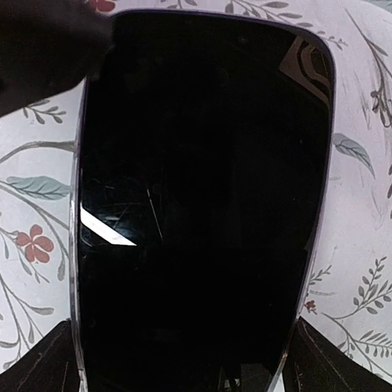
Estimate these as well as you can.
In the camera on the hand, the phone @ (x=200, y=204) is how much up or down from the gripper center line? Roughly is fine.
5 cm up in the wrist view.
